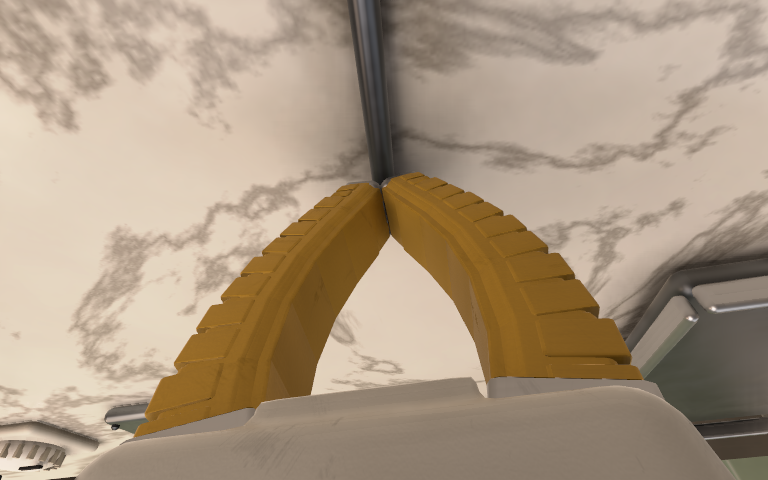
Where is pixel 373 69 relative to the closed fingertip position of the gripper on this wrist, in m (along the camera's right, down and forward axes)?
(-0.005, -0.051, -0.029)

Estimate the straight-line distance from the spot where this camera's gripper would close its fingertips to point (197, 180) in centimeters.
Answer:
10.2

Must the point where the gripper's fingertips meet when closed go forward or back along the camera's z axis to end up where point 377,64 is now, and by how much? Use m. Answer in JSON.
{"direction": "back", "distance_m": 0.030}

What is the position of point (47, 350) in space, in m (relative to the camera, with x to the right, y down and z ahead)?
(-0.293, 0.096, 0.310)

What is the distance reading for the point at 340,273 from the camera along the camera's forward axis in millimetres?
128

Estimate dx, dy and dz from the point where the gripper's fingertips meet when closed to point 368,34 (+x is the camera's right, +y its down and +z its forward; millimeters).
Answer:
(-7, -59, -38)

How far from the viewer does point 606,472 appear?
37 mm

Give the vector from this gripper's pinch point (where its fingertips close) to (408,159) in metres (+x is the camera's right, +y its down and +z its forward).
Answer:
(0.012, -0.026, 0.017)

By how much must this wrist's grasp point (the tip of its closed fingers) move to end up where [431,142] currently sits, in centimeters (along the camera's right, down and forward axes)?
(2.3, -3.3, 1.0)

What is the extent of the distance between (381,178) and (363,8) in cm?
7.2

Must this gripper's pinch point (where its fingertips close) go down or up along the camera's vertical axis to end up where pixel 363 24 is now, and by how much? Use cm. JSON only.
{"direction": "up", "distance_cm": 6.1}

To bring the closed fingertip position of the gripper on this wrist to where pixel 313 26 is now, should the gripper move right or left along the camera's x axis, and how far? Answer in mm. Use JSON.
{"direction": "left", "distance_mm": 28}

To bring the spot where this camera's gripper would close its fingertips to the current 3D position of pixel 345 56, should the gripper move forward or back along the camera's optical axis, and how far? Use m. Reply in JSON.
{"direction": "back", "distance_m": 0.021}

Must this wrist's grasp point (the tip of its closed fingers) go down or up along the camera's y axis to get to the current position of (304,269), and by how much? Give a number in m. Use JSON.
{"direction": "down", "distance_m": 0.025}

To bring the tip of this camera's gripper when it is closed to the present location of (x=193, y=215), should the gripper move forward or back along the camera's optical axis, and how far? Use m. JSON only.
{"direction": "forward", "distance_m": 0.037}

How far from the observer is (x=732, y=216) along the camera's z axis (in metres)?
0.23

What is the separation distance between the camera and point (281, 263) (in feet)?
0.36

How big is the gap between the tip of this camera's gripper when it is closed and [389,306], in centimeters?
13.8
